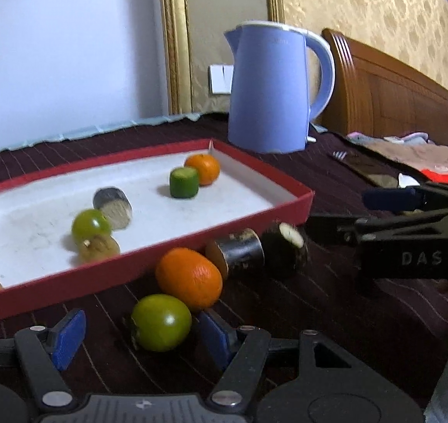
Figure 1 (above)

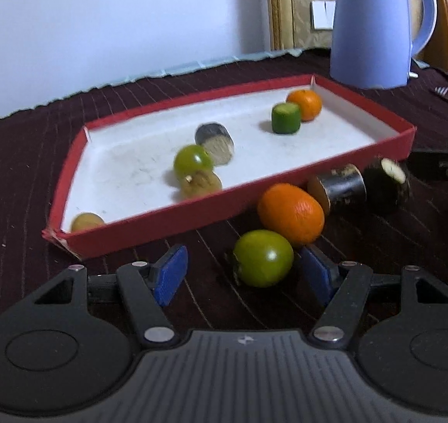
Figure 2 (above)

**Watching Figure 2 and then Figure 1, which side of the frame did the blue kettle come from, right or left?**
Right.

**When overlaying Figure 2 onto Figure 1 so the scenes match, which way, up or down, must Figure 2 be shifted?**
Down.

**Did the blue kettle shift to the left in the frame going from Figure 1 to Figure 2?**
No.

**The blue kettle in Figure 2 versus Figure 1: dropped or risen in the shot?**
Risen.

